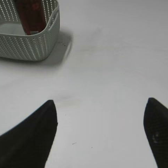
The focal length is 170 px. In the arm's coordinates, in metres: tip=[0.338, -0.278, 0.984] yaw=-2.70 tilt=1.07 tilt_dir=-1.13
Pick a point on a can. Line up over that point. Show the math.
Can: at (31, 15)
Where the gripper would land: (101, 166)
Error right in the picture: about -0.139 m
Error up in the picture: about 0.266 m
Picture right, in the arm's axes = (cos(yaw), sin(yaw)) = (cos(-2.70), sin(-2.70)) = (-0.904, -0.427)
Picture up, in the arm's axes = (-sin(yaw), cos(yaw)) = (0.427, -0.904)
Move = error right * picture right + error up * picture up = -0.139 * (-0.904, -0.427) + 0.266 * (0.427, -0.904) = (0.239, -0.181) m
Goal = tip + move = (0.338, -0.278) + (0.239, -0.181) = (0.577, -0.459) m
Distance to move = sqrt(0.239^2 + (-0.181)^2) = 0.300 m
Lined up before the move (within 0.02 m)? 0.300 >= 0.02, so no
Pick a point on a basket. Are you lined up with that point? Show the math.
Basket: at (29, 45)
Where the gripper would land: (101, 166)
Error right in the picture: about -0.141 m
Error up in the picture: about 0.210 m
Picture right, in the arm's axes = (cos(yaw), sin(yaw)) = (cos(-2.70), sin(-2.70)) = (-0.904, -0.427)
Picture up, in the arm's axes = (-sin(yaw), cos(yaw)) = (0.427, -0.904)
Move = error right * picture right + error up * picture up = -0.141 * (-0.904, -0.427) + 0.210 * (0.427, -0.904) = (0.217, -0.130) m
Goal = tip + move = (0.338, -0.278) + (0.217, -0.130) = (0.555, -0.408) m
Distance to move = sqrt(0.217^2 + (-0.130)^2) = 0.253 m
Lined up (within 0.02 m)? 0.253 >= 0.02, so no
